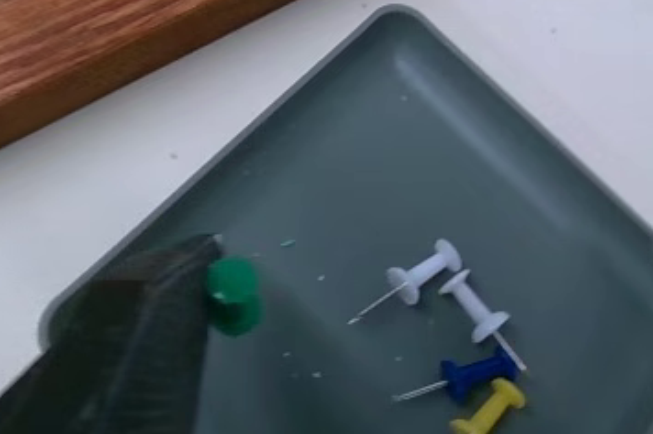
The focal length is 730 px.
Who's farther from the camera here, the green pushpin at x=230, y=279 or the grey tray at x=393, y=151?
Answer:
The grey tray
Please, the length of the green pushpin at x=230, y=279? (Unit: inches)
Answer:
0.4 in
